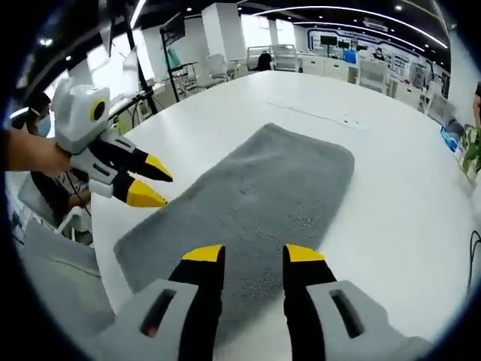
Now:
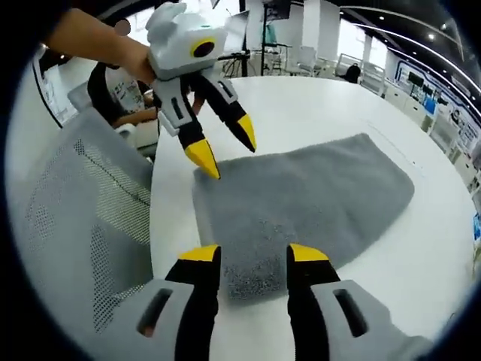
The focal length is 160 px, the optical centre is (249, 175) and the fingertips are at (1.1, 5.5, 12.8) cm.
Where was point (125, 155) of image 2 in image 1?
[70, 249]
